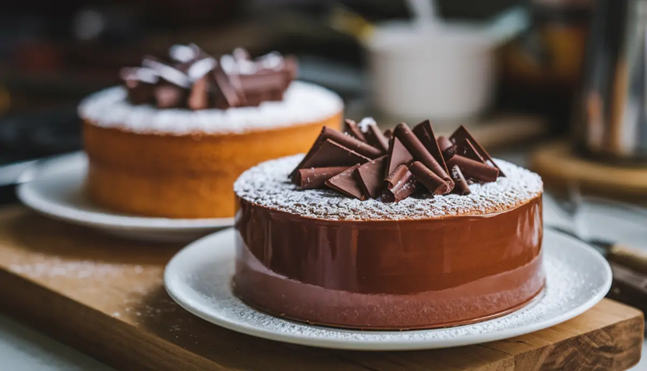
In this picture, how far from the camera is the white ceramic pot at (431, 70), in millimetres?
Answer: 1259 millimetres
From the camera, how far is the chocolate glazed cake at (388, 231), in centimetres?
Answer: 66.1 centimetres
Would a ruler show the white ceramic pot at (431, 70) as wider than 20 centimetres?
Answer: no
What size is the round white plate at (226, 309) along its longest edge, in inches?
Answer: 9.7 inches
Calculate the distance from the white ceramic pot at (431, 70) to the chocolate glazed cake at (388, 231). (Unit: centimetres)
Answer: 62.0 centimetres
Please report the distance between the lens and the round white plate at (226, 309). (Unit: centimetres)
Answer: 70.0 centimetres
